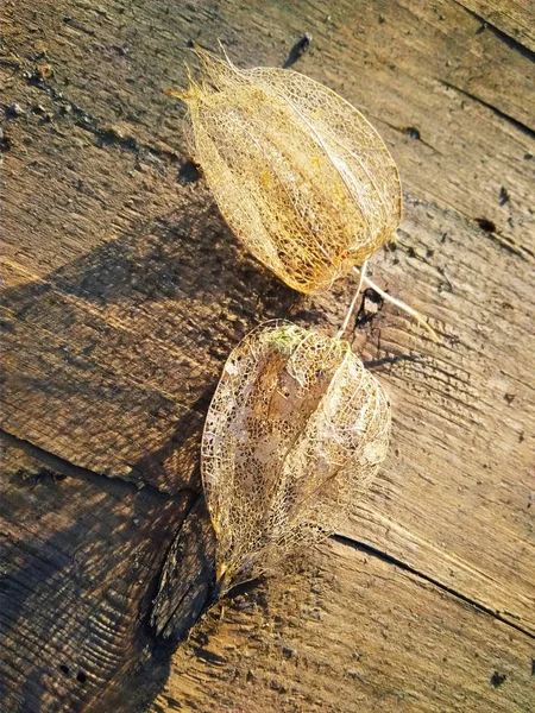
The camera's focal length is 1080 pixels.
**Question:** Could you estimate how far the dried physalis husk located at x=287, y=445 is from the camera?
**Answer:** approx. 191 millimeters

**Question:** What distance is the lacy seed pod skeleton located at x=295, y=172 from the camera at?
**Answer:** approx. 196 millimeters

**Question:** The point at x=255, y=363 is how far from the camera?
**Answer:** approx. 197 millimeters

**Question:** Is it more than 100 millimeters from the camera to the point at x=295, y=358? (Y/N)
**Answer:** Y

